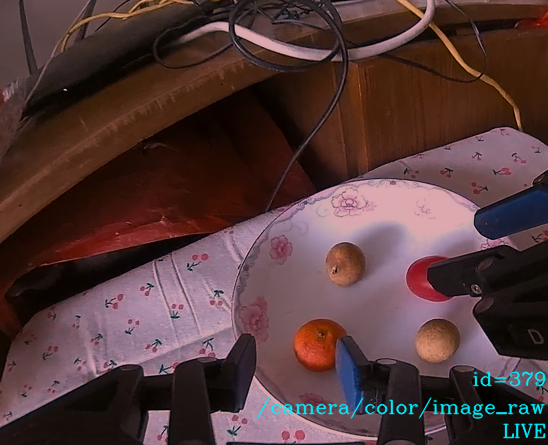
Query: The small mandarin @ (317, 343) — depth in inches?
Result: 7.2
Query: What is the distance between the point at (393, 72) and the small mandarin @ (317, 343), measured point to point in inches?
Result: 8.3
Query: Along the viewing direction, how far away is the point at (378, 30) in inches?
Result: 8.9
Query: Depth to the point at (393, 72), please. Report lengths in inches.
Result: 9.9
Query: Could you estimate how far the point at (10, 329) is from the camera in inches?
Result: 10.4
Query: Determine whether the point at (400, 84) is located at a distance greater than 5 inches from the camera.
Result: yep
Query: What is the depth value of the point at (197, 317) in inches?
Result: 9.6
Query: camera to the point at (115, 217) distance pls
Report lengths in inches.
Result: 11.1
